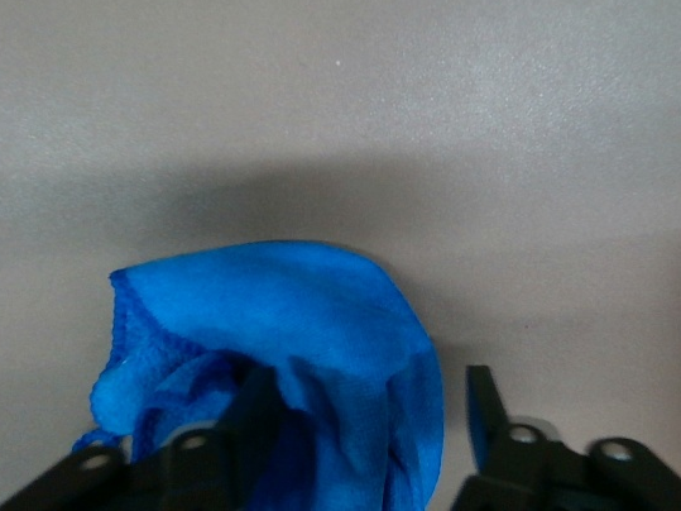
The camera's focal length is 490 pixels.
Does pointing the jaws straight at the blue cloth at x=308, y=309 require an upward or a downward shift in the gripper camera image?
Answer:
up
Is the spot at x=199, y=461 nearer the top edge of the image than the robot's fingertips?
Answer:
no
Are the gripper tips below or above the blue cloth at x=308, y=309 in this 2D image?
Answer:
below
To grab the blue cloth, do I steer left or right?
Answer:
left
